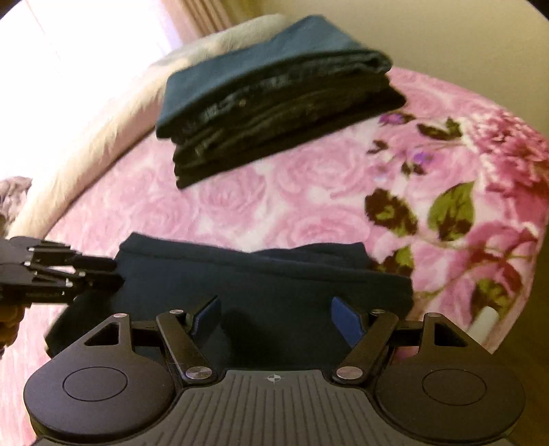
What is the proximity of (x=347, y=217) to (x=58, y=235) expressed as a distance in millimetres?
623

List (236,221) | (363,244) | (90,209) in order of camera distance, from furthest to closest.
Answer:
(90,209) → (236,221) → (363,244)

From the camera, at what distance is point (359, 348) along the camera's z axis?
0.068 m

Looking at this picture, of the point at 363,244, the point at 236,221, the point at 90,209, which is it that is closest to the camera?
the point at 363,244

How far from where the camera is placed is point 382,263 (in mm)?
198

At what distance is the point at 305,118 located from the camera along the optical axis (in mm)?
307

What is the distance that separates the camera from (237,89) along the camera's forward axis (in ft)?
0.896

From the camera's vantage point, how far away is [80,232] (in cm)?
41.2

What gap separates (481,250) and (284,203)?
0.205 meters

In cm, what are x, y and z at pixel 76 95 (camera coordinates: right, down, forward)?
(-127.7, -92.1, 114.2)

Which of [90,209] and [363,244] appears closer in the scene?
[363,244]

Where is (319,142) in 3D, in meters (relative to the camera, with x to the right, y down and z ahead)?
(0.066, -0.120, 0.314)

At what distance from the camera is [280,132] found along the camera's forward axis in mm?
318

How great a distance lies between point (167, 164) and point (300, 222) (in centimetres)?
30.2

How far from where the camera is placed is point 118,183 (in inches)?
18.39

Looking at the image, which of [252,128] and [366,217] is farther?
[252,128]

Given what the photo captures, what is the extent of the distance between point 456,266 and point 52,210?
813 millimetres

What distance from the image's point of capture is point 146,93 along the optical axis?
542 millimetres

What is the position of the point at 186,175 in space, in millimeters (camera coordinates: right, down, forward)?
(-120, -86, 355)

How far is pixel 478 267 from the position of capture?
0.160m

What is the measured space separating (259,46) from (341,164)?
0.915 feet

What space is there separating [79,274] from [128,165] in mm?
359
